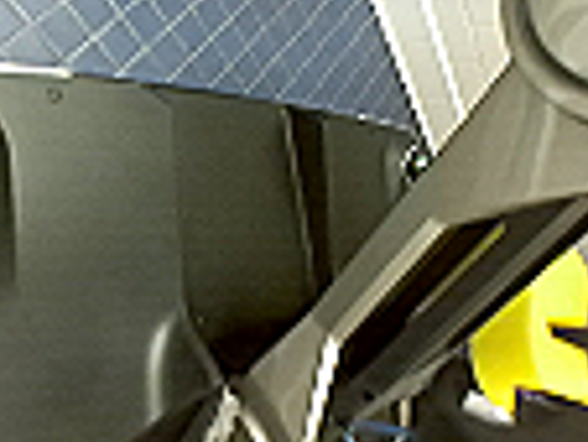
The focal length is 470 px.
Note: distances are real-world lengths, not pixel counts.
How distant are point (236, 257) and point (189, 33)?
39.5 cm

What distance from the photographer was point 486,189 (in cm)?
26.6

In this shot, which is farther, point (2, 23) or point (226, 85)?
point (226, 85)

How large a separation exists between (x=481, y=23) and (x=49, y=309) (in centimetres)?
94.4

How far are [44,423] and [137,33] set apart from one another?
20.16 inches

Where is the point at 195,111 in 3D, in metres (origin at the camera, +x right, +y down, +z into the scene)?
(-0.096, -0.106, 0.455)

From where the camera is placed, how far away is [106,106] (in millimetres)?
344

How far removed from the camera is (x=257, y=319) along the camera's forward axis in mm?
477

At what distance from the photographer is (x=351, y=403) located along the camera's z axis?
35.1 centimetres

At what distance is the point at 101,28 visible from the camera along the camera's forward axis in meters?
0.60

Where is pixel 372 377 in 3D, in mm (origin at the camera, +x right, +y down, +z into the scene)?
(58, 116, 346)

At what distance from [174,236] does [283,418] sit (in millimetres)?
164

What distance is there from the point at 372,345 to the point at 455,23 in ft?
2.74

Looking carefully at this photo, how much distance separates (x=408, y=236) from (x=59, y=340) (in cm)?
24.3

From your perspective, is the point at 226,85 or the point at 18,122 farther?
the point at 226,85

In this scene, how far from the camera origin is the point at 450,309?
1.041 feet

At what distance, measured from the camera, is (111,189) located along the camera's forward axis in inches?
13.46

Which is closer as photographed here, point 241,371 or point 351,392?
point 351,392

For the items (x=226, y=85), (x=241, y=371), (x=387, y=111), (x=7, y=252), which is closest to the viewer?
(x=7, y=252)

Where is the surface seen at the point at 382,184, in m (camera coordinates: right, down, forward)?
(0.114, -0.047, 0.603)

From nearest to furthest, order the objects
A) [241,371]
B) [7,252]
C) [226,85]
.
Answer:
[7,252] → [241,371] → [226,85]

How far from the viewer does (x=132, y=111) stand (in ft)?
1.17

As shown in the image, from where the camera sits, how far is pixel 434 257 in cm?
31.0
